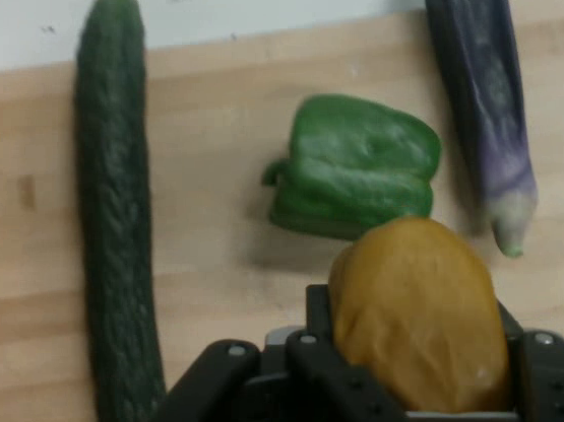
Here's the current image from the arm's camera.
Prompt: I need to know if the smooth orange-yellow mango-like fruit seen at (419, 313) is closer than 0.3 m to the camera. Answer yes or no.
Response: Yes

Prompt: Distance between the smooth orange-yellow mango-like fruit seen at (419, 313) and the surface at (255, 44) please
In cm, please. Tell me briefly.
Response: Straight-line distance, the smooth orange-yellow mango-like fruit seen at (419, 313) to the surface at (255, 44): 26.7 cm.

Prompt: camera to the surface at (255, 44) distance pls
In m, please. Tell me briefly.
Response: The range from the camera to the surface at (255, 44) is 0.371 m.

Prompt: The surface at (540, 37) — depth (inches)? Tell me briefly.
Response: The range from the camera to the surface at (540, 37) is 14.2 in.

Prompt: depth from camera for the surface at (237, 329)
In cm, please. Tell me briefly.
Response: The surface at (237, 329) appears at a camera distance of 33.0 cm.

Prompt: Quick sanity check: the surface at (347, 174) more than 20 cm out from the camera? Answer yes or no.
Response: Yes

